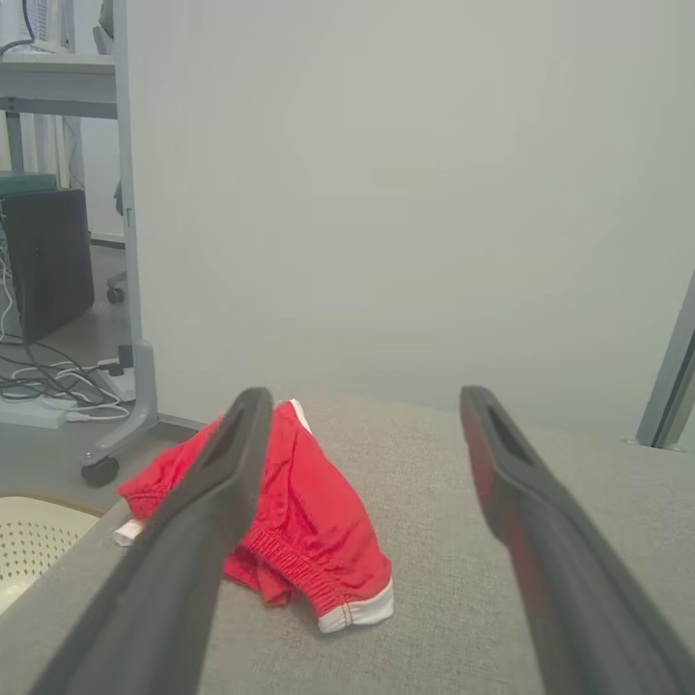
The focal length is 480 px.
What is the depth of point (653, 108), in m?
0.654
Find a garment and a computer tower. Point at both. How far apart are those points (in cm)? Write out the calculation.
Garment: pixel (307, 553), depth ≈ 28.0 cm
Computer tower: pixel (37, 239), depth ≈ 152.4 cm
Gap across the image ≈ 113.3 cm
Depth gap = 152.4 - 28.0 = 124.4 cm
Distance = √(gap across the image² + depth gap²) = √(113.3² + 124.4²) = 168.3 cm
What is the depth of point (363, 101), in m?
0.743
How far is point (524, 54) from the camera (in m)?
0.671
